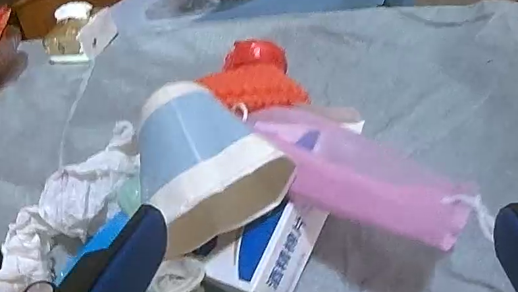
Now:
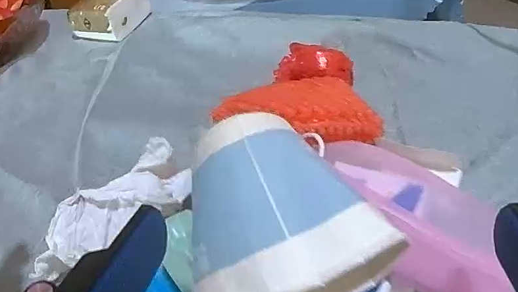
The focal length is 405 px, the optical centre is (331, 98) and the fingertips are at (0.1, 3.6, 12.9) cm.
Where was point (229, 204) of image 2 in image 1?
[161, 146]
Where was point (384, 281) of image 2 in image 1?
[287, 201]
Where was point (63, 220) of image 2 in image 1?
[51, 192]
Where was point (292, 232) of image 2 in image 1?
[203, 157]
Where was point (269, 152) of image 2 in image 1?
[189, 107]
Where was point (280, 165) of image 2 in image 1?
[196, 115]
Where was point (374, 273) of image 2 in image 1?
[273, 189]
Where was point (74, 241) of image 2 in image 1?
[60, 208]
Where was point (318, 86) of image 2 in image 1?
[251, 70]
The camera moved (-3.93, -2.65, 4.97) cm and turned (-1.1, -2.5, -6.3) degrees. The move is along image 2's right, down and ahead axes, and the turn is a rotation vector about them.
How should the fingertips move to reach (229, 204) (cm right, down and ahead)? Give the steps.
Match in image 1: (161, 146)
Lens distortion: large, but it has little effect on this depth
Without the rotation = (161, 146) rotated by (1.1, 2.5, 6.3) degrees = (178, 120)
Disparity in y = 120 − 204 = -84 px
Pixels from centre = 120 − 98 = 22 px
Depth = (focal length × move down − pixels from centre × move ahead) ÷ disparity = (405 × (-2.65) − 22 × 4.97) ÷ (-84) = (-1073.25 − 109.34) ÷ (-84) = -1182.59 ÷ (-84) = 14.1 cm
Right of the camera ≈ -3.7 cm
Down from the camera ≈ 3.8 cm
Offset = (right, down, depth) − fingertips = (-3.7, 3.8, 14.1) − (0.1, 3.6, 12.9) = (-3.8, 0.2, 1.2) cm
Between the fingers? maybe
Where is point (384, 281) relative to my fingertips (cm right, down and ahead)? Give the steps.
Match in image 1: (287, 201)
Lens distortion: too large to triangulate
Depth by eye ≈ 14.9 cm
Right of the camera ≈ 2.1 cm
Down from the camera ≈ 7.3 cm
Offset = (right, down, depth) − fingertips = (2.1, 7.3, 14.9) − (0.1, 3.6, 12.9) = (2.0, 3.7, 2.0) cm
Between the fingers? no
